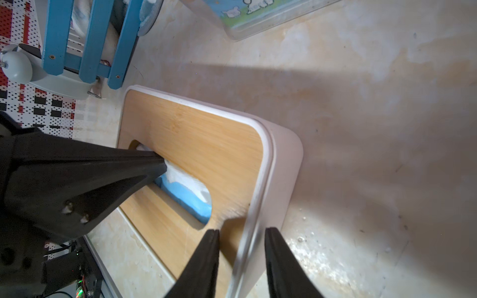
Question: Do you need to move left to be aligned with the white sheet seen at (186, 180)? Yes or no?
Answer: Yes

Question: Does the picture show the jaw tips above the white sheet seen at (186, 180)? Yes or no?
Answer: No.

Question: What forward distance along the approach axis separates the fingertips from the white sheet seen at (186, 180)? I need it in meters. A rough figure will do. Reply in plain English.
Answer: Only counting the approach direction, the white sheet seen at (186, 180) is forward of the fingertip plane by 0.04 m.

